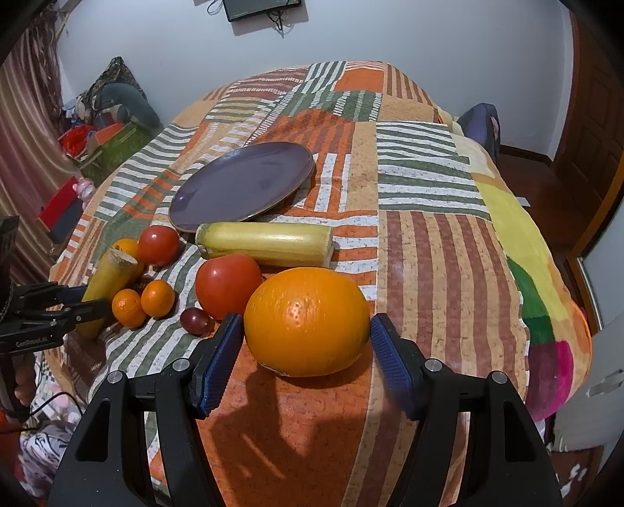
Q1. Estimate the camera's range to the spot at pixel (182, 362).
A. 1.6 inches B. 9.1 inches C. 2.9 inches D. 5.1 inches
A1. C. 2.9 inches

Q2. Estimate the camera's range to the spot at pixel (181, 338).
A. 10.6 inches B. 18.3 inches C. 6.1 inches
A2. C. 6.1 inches

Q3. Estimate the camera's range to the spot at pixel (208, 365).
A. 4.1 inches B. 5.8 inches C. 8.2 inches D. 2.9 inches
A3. D. 2.9 inches

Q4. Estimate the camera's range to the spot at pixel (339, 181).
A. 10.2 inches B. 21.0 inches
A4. A. 10.2 inches

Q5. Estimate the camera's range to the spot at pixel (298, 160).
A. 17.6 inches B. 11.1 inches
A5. B. 11.1 inches

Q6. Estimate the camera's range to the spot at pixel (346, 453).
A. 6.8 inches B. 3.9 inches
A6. B. 3.9 inches

